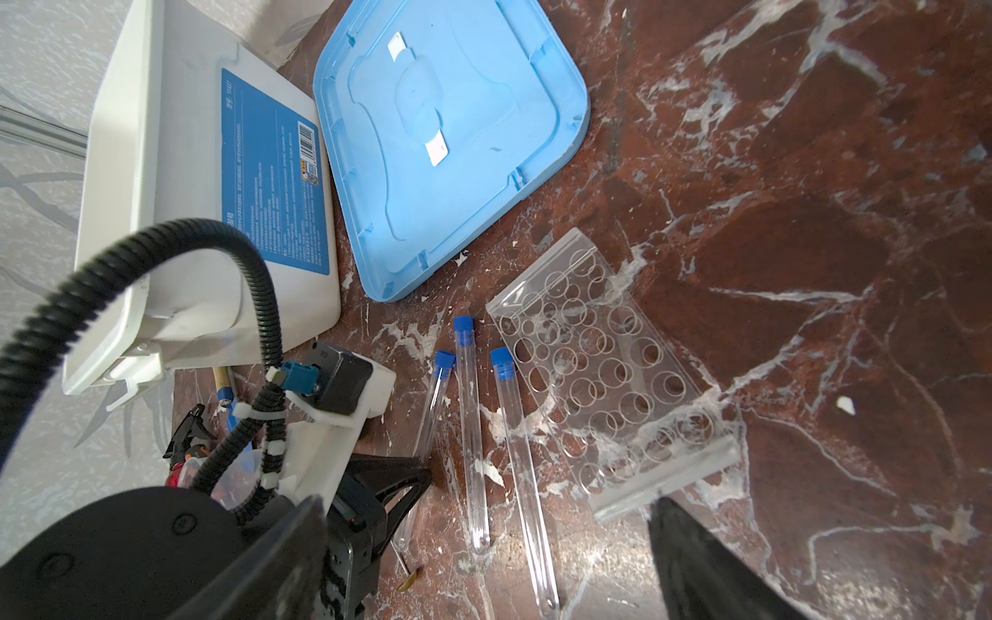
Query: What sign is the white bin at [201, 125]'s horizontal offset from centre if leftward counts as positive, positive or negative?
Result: Positive.
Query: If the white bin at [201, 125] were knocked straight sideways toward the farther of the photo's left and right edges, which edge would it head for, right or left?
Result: Right.
